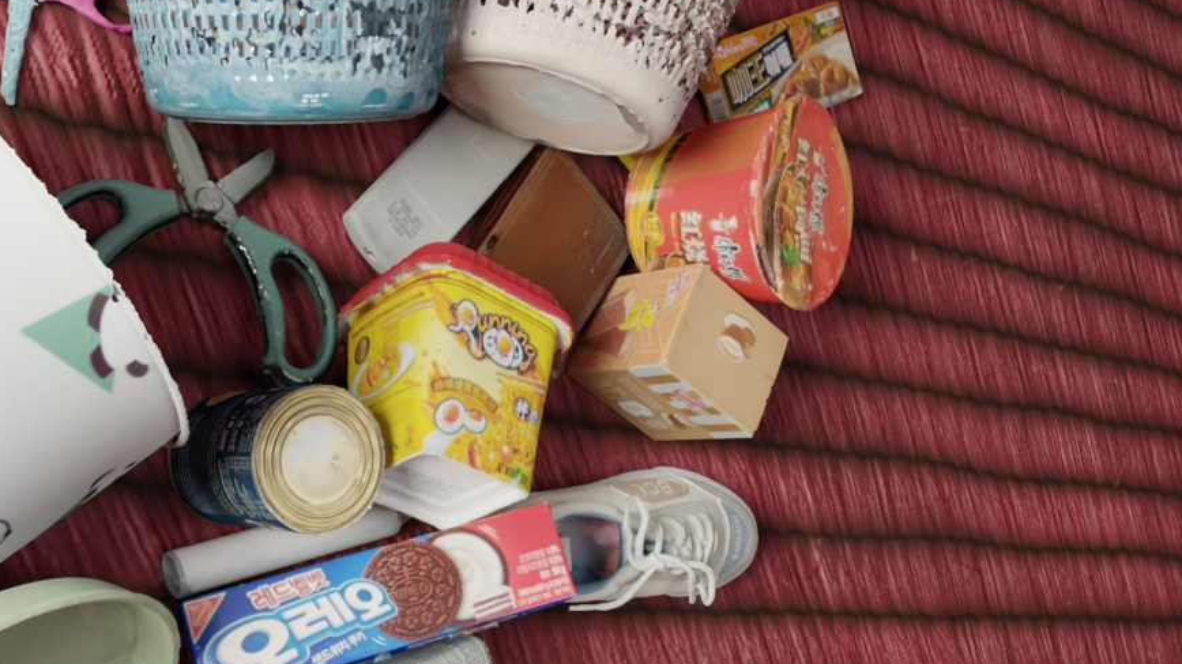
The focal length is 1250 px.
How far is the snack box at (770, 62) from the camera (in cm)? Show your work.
Endpoints: (699, 91), (851, 48)
Physical span: about 11.8 cm
Apparent span = sqrt((851 - 699)^2 + (91 - 48)^2) = 158 px
Depth = focal length * physical span / apparent span = 1250 * 11.8 / 158 = 93.4 cm
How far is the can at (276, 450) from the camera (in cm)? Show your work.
Endpoints: (169, 458), (385, 458)
Physical span: about 11.2 cm
Apparent span = 385 - 169 = 216 px
Depth = focal length * physical span / apparent span = 1250 * 11.2 / 216 = 64.8 cm
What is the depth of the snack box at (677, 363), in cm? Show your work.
Endpoints: (604, 298), (761, 419)
Physical span: about 13.1 cm
Apparent span = sqrt((761 - 604)^2 + (419 - 298)^2) = 198 px
Depth = focal length * physical span / apparent span = 1250 * 13.1 / 198 = 82.7 cm
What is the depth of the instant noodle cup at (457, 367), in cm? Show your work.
Endpoints: (448, 242), (448, 528)
Physical span: about 16.0 cm
Apparent span = 528 - 242 = 286 px
Depth = focal length * physical span / apparent span = 1250 * 16.0 / 286 = 69.9 cm
